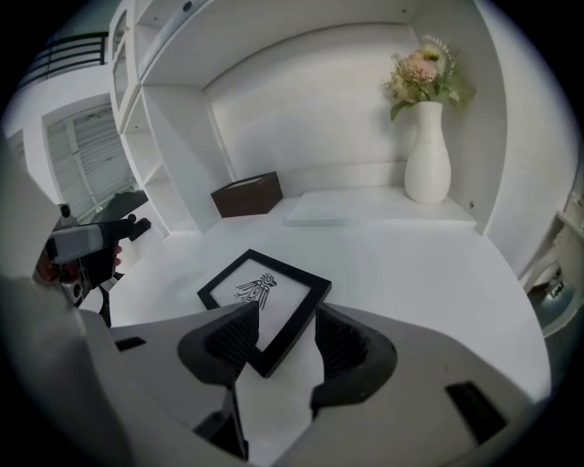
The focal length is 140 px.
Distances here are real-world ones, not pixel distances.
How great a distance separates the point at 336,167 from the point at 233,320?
421mm

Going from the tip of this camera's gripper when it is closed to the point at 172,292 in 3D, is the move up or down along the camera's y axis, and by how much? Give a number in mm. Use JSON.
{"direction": "down", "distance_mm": 60}

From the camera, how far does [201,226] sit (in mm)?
397

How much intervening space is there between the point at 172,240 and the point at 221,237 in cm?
29.7

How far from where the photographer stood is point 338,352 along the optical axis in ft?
0.23

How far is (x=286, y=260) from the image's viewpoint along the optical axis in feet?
0.71

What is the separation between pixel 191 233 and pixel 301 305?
47.2cm

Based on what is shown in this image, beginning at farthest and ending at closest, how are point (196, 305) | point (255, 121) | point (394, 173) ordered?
point (255, 121) > point (394, 173) > point (196, 305)

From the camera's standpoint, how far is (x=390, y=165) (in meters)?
0.30

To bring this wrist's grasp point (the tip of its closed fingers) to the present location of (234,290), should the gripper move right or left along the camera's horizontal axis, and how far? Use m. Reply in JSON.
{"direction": "left", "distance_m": 0.074}

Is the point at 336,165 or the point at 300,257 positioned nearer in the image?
the point at 300,257

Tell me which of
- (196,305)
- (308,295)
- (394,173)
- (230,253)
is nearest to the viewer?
(308,295)

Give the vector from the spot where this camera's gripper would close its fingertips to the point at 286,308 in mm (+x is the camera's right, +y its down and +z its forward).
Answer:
(3, 34, 43)

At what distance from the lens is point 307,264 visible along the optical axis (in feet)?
0.65

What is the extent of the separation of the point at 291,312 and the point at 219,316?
9.2cm

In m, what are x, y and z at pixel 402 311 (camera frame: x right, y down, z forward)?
(0.117, 0.080, 0.108)

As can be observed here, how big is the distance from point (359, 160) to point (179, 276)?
1.773 feet

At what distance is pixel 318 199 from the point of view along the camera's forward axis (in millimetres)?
354

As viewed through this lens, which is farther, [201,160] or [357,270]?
[201,160]

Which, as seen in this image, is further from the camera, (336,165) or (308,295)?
(336,165)

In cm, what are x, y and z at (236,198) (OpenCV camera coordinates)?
(-15.8, -10.8, 39.4)

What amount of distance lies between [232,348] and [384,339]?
8.4cm

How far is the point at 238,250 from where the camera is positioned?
0.899ft

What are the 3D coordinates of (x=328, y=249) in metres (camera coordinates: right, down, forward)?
(0.063, 0.024, 0.213)

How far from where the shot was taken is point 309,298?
0.15 metres

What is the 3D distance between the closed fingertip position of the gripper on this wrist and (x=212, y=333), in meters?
0.06

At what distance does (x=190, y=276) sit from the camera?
0.24 meters
